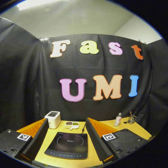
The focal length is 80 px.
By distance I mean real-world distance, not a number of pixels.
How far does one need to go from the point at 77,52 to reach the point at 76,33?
0.451 m

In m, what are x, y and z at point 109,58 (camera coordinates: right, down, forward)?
(0.342, -0.357, 0.861)

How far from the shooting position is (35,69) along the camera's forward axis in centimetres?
77.6

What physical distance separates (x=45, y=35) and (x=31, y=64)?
0.721 m

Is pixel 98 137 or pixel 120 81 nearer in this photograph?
pixel 98 137

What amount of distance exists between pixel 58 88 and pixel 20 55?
0.630 metres

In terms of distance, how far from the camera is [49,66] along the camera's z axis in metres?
0.869

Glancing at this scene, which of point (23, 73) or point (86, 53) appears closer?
point (23, 73)

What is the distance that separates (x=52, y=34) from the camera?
0.895m

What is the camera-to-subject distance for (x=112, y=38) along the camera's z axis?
85.8 centimetres

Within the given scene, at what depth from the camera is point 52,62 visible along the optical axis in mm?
872

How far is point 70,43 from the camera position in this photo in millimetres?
873

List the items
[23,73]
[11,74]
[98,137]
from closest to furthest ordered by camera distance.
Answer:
[98,137], [11,74], [23,73]

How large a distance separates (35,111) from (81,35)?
1.339 metres

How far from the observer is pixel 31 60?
0.685m

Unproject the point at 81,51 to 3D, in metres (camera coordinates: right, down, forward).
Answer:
(-0.012, -0.475, 0.871)

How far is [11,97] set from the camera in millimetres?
391
